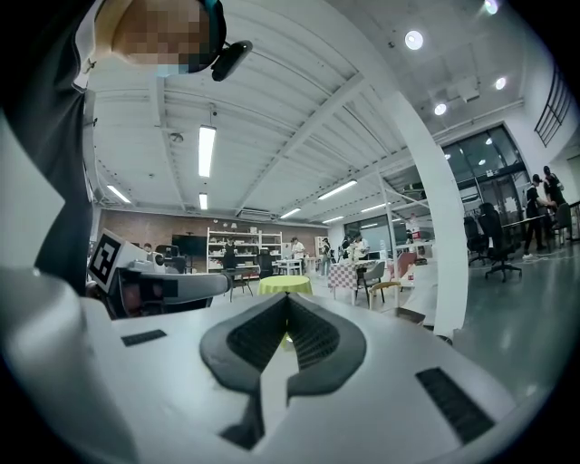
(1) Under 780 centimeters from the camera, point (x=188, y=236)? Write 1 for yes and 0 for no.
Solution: 1
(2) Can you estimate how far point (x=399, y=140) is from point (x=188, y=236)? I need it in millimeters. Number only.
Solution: 6526
